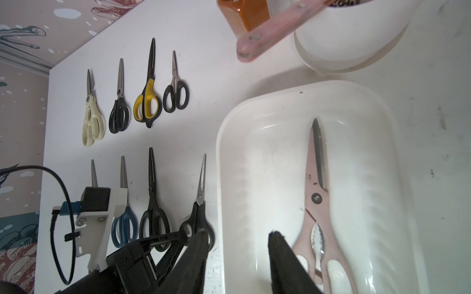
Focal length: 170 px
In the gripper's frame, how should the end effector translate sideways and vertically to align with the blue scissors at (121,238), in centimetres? 22.0 left, 20.4 down
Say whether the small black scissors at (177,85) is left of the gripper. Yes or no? Yes.
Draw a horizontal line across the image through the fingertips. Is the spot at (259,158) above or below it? Above.
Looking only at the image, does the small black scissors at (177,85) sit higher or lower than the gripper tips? Higher.
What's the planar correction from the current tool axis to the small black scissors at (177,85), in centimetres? 10.7 left, 4.6 up
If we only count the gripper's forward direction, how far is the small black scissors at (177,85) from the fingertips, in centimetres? 25.4
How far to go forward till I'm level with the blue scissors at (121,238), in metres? 0.147
